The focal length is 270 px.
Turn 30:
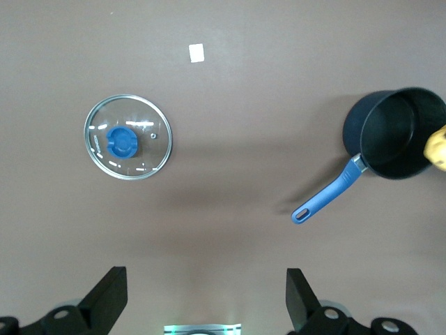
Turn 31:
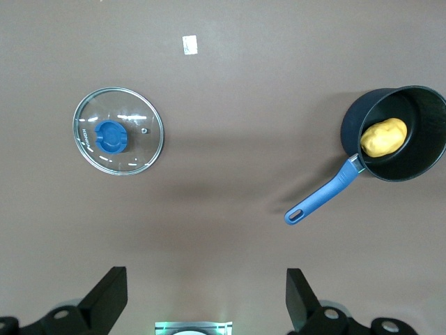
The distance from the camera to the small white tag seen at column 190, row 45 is 48.3 cm.
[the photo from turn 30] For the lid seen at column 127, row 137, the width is 17.0 cm.
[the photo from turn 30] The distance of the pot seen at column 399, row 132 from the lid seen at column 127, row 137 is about 55.2 cm.
